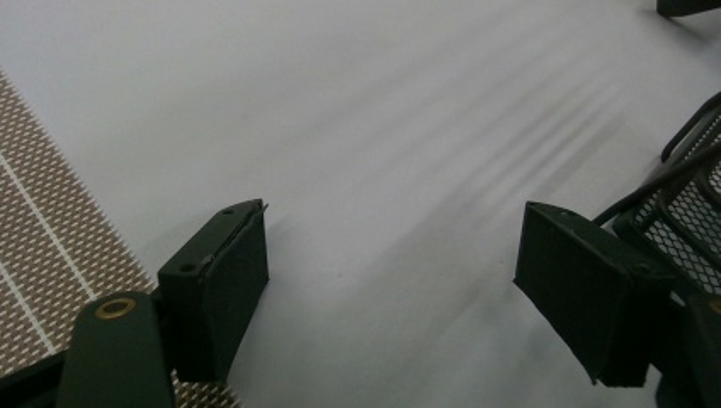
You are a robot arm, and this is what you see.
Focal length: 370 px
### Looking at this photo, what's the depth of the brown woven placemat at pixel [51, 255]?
3.8 in

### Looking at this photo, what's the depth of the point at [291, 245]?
4.3 in

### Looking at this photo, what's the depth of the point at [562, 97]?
6.0 in

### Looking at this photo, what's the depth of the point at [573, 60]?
6.5 in

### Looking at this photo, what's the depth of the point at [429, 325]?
4.2 in

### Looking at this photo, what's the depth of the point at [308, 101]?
5.2 in

